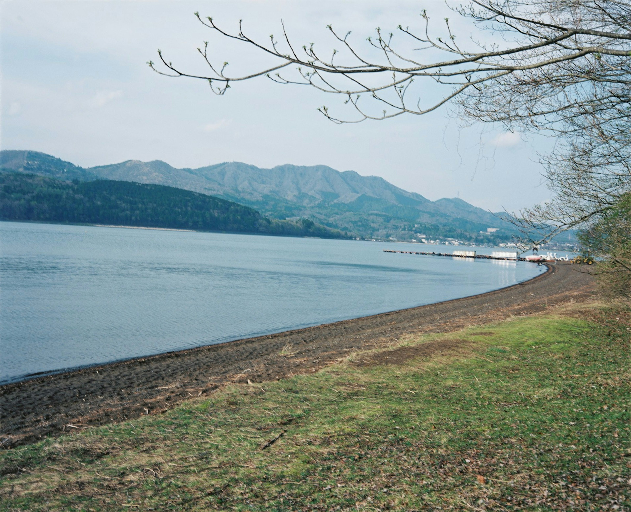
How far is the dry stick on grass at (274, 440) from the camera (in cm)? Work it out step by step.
Edge pixels: (262, 449), (286, 430)
Physical span ≈ 38.1 cm
Span in the image = √((286 − 262)² + (449 − 430)²) = 31 px
Focal length ≈ 470 px
Distance = focal length × physical span / span in the image = 470 × 38.1 / 31 = 577.6 cm
